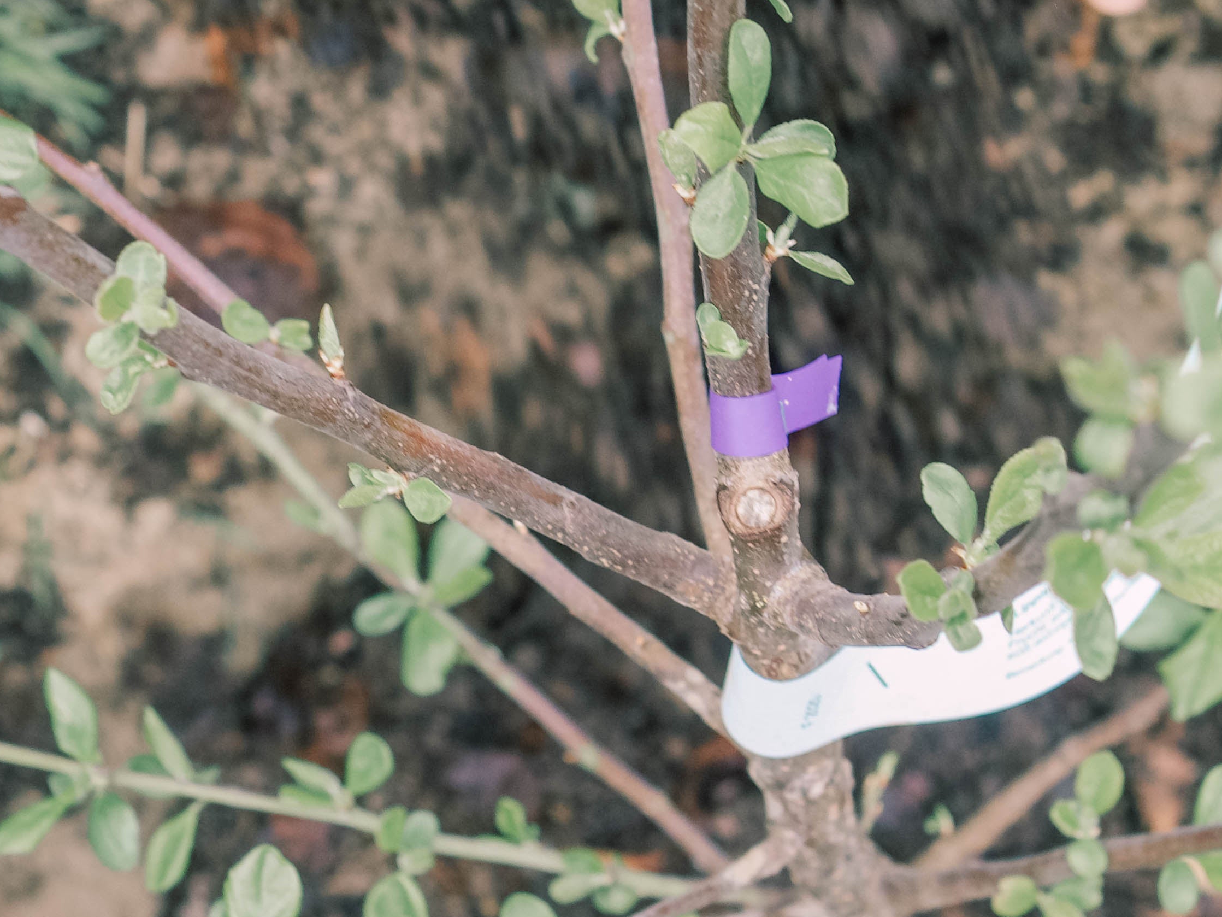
Prompt: Would the surface at [861, 671] be more than 200 millimetres from the camera in this shot? Reply YES or NO.
Response: YES

Prompt: What is the true 3D distance from the purple tag on branch near [776, 410] to the surface at [861, 671] in mm?
Response: ~72 millimetres

Prompt: Camera-to-purple tag on branch range in mm?
Response: ~432 millimetres

